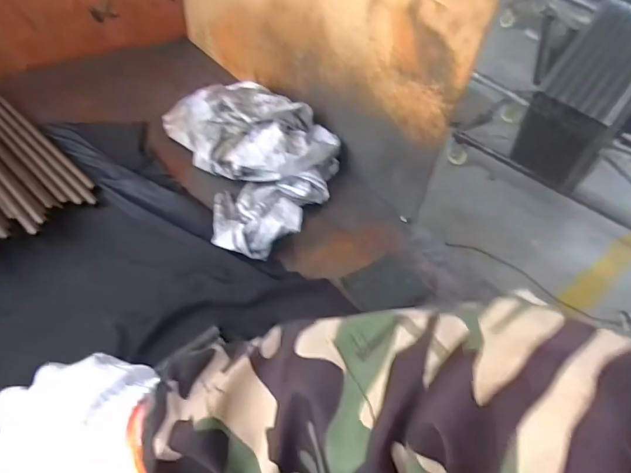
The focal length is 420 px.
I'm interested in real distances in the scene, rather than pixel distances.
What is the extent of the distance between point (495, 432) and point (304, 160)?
1.600 ft

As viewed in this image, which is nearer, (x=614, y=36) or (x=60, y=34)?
(x=60, y=34)

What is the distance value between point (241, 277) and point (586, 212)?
1.570m

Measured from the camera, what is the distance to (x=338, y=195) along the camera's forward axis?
2.072 ft

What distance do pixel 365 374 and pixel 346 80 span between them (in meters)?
0.482

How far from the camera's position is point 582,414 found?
0.486ft

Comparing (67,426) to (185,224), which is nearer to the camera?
(67,426)

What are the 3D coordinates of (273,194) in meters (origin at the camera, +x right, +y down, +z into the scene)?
(-0.057, -0.057, 0.569)

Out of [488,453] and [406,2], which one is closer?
[488,453]

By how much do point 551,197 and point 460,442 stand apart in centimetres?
177.2

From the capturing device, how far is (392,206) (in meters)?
0.611

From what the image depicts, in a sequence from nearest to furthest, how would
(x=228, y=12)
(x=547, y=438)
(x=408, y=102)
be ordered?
(x=547, y=438) → (x=408, y=102) → (x=228, y=12)

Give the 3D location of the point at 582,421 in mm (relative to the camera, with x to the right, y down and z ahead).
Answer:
(91, 63, 148)

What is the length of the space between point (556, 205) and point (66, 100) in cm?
165.9

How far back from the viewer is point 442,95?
19.06 inches

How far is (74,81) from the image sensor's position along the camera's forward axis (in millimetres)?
765

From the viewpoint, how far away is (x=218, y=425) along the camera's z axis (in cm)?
22.4

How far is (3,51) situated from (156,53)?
0.266 meters

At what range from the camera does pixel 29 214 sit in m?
0.515

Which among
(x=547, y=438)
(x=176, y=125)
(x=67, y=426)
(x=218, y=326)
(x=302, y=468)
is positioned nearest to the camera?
(x=547, y=438)

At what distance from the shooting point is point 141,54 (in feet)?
2.691

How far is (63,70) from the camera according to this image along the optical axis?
79.3cm

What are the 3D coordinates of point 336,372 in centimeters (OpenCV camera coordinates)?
(1.0, 6.8, 21.1)
